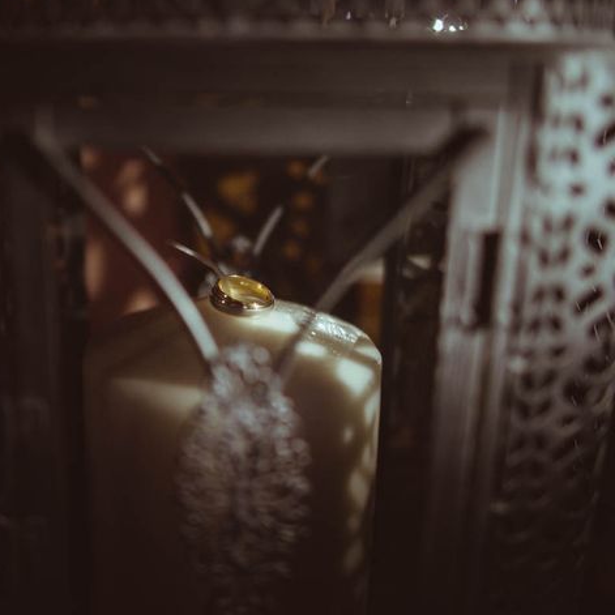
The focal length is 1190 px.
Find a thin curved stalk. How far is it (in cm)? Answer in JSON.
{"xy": [383, 242], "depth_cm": 34.4}
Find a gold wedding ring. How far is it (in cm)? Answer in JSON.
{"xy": [240, 295], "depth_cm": 39.8}
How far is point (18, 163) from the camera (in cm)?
33.9
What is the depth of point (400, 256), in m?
0.464
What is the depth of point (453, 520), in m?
0.367
